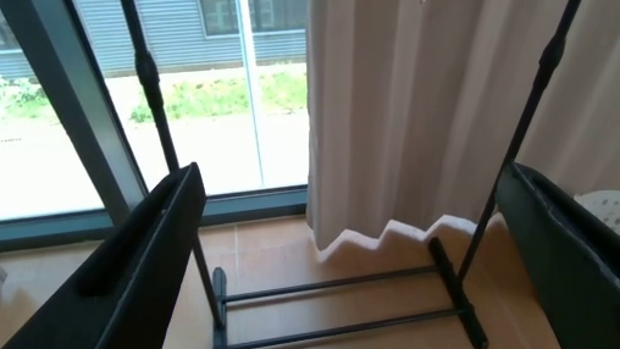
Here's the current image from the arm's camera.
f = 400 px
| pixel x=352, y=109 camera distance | 108.3 cm |
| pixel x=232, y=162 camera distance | 143.9 cm |
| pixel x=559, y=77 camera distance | 109.0 cm |
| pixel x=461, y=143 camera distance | 117.4 cm |
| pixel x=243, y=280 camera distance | 135.2 cm |
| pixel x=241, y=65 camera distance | 120.7 cm |
